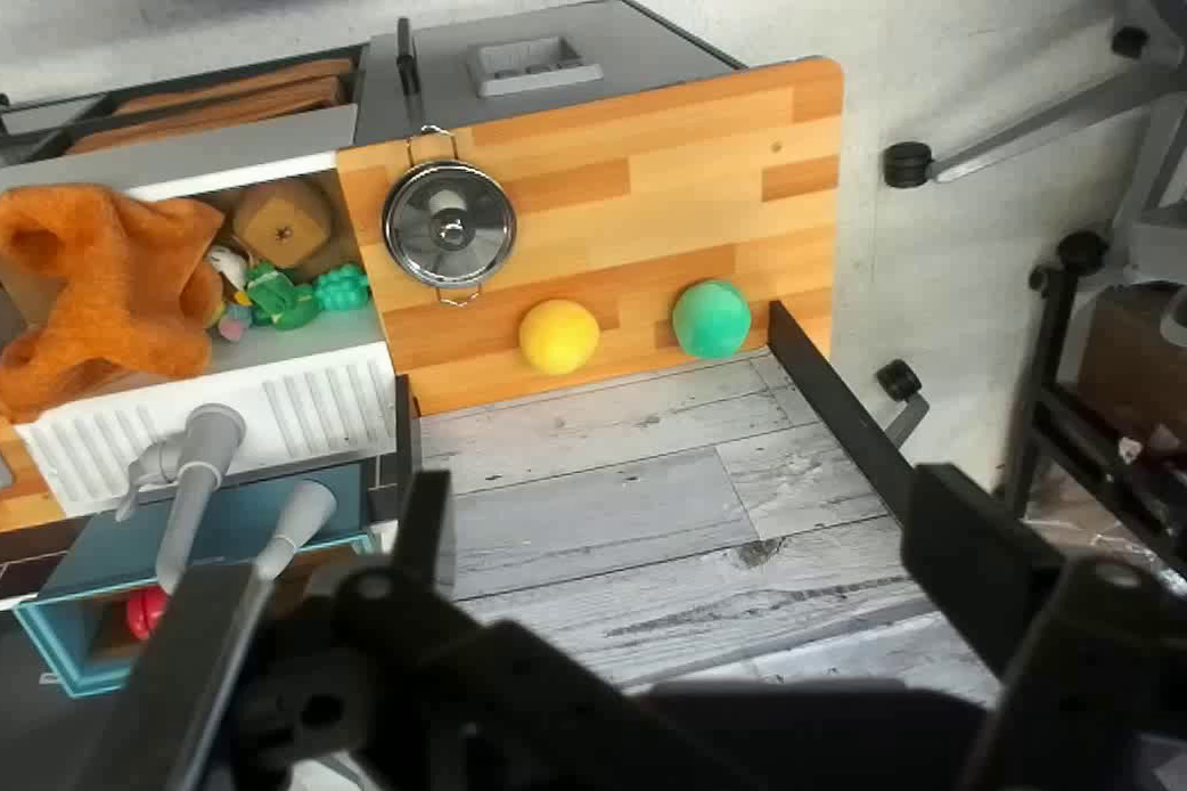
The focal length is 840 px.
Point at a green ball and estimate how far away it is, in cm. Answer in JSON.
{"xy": [713, 311], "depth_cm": 68.6}
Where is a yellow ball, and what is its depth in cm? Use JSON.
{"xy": [556, 328], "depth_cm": 69.9}
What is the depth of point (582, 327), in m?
0.70
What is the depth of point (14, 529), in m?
0.76
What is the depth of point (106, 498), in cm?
75.5
